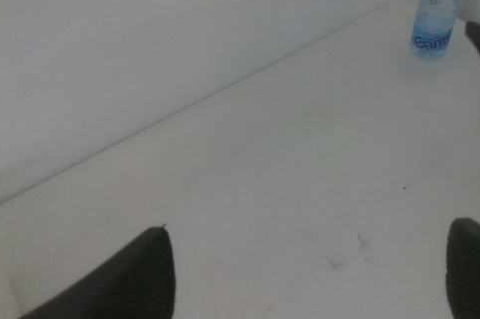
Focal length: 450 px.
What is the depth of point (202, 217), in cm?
61.8
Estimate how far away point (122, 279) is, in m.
0.090
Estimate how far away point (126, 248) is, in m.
0.104
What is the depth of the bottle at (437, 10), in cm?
74.6
